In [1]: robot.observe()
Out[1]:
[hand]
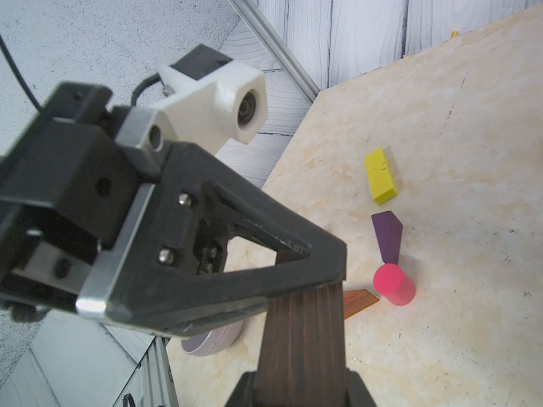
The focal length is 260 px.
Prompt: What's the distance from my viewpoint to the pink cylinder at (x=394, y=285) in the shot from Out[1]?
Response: 23.4 centimetres

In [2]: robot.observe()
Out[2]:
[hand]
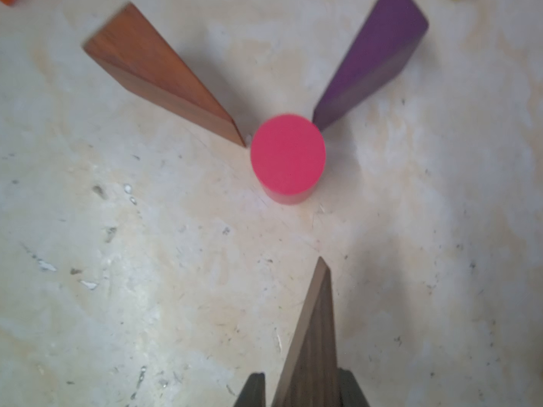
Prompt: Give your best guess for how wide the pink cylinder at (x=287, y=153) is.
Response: 3.1 centimetres

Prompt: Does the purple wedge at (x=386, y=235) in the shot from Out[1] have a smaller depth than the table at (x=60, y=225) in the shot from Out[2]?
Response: no

